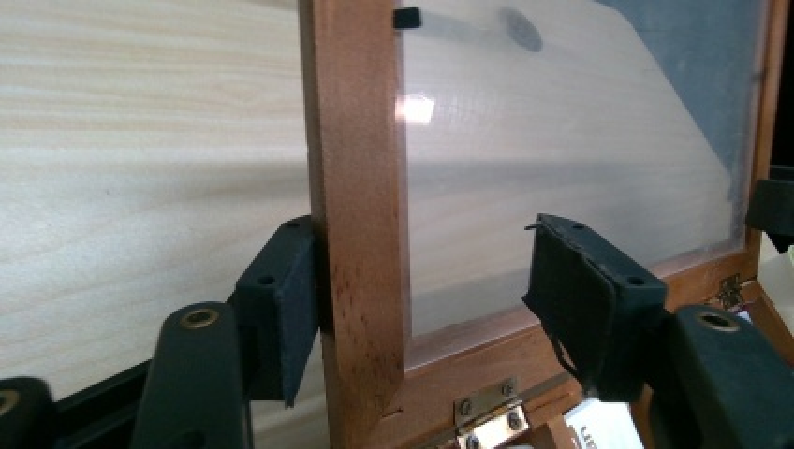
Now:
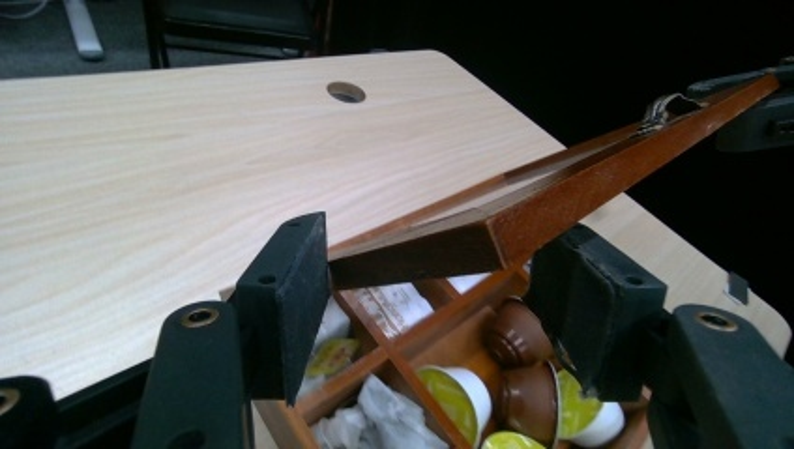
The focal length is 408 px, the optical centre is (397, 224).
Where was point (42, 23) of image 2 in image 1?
out of view
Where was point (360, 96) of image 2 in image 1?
[536, 44]
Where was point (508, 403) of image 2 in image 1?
out of view
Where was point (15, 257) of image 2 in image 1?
out of view
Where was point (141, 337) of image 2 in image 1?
hidden
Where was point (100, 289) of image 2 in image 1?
[75, 274]
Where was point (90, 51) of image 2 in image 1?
out of view
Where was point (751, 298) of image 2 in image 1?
out of view
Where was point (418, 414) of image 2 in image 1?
out of view
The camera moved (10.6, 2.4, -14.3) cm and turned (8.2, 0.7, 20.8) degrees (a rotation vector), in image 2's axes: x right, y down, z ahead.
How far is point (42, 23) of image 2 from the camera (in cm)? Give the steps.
Match in image 1: out of view, so can't triangulate
Depth: about 143.5 cm
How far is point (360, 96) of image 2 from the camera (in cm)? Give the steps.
Match in image 1: (536, 44)
Lens distortion: small
Corrected for the turn = (536, 44) rotated by (-8.2, -0.7, -20.8) degrees = (464, 76)
Disparity in x = 464 - 360 = 104 px
Pixels from centre = 464 - 397 = 67 px
Depth = (focal length * move right - pixels from centre * move ahead) / disparity = (408 * 10.6 - 67 * (-14.3)) / 104 = (4324.8 - (-958.1)) / 104 = 5282.9 / 104 = 50.8 cm
